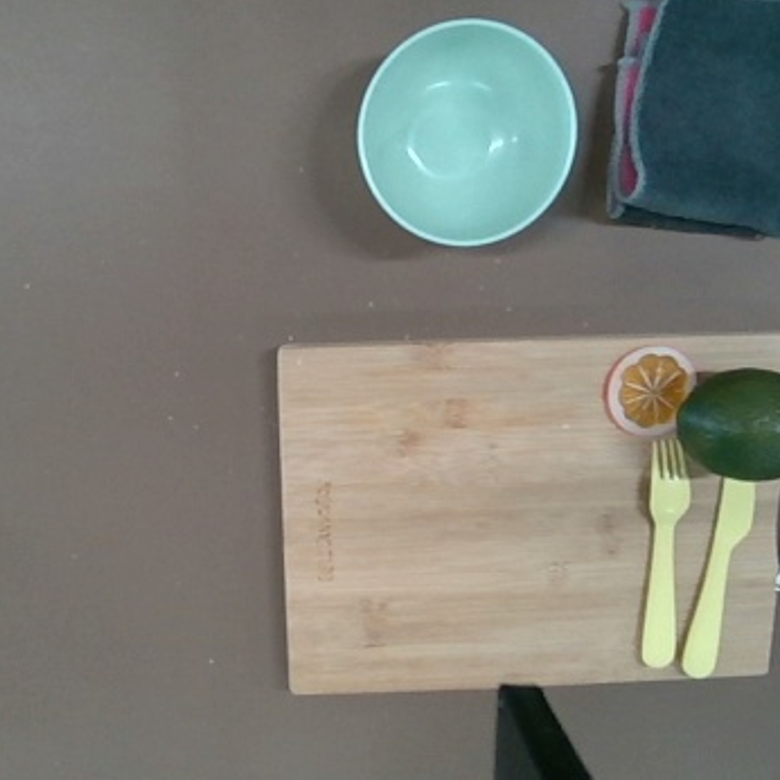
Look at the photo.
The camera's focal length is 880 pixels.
**Question:** To line the hand up with the orange slice, how far left or right, and how far up or down?
**Answer:** Right 0.228 m / up 0.017 m.

**Question:** What is the forward (approach-axis) distance from the jaw tips to the orange slice?
**Answer:** Roughly 0.382 m.

